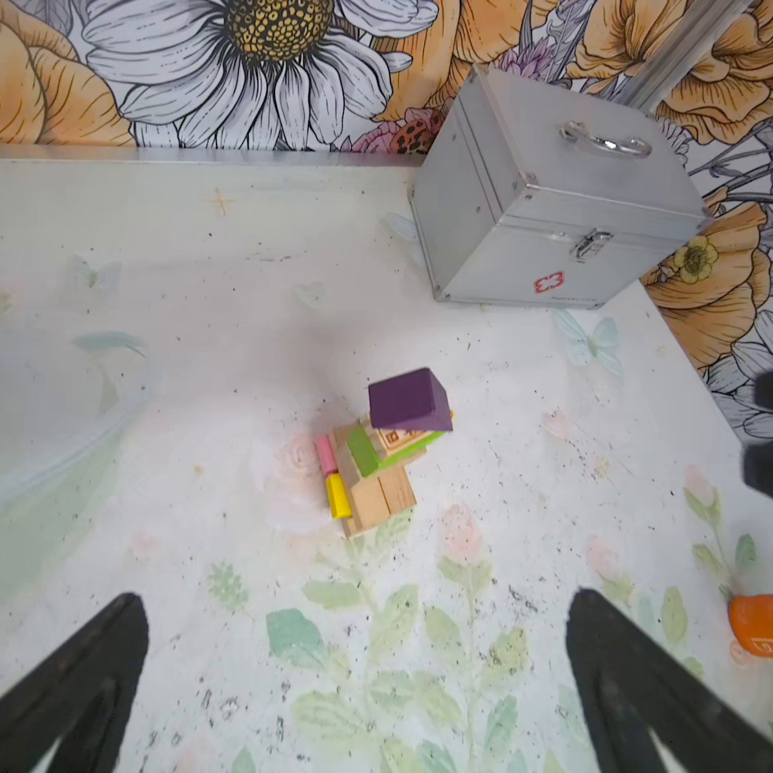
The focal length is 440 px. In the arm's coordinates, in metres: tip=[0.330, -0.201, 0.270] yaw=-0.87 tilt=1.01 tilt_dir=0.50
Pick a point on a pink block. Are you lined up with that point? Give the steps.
Pink block: pixel (321, 441)
Where the gripper would land if lowered straight down: (244, 634)
Gap right in the image: about 0.043 m
Gap up in the image: about 0.129 m
Image right, in the arm's axes = (cos(yaw), sin(yaw)) = (cos(-0.87), sin(-0.87)) = (0.645, -0.764)
Image up, in the arm's axes = (-sin(yaw), cos(yaw)) = (0.764, 0.645)
Move = gap right * image right + gap up * image up = 0.043 * (0.645, -0.764) + 0.129 * (0.764, 0.645) = (0.126, 0.050) m
Goal = tip + move = (0.330, -0.201) + (0.126, 0.050) = (0.456, -0.151) m
Length of the move = sqrt(0.126^2 + 0.050^2) = 0.136 m
Lined up (within 0.02 m)? 0.136 >= 0.02, so no
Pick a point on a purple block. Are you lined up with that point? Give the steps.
Purple block: pixel (407, 398)
Where the gripper would land if lowered straight down: (244, 634)
Gap right in the image: about 0.072 m
Gap up in the image: about 0.117 m
Image right, in the arm's axes = (cos(yaw), sin(yaw)) = (cos(-0.87), sin(-0.87)) = (0.645, -0.764)
Image up, in the arm's axes = (-sin(yaw), cos(yaw)) = (0.764, 0.645)
Move = gap right * image right + gap up * image up = 0.072 * (0.645, -0.764) + 0.117 * (0.764, 0.645) = (0.136, 0.020) m
Goal = tip + move = (0.330, -0.201) + (0.136, 0.020) = (0.466, -0.181) m
Length of the move = sqrt(0.136^2 + 0.020^2) = 0.137 m
Lined up (within 0.02 m)? 0.137 >= 0.02, so no
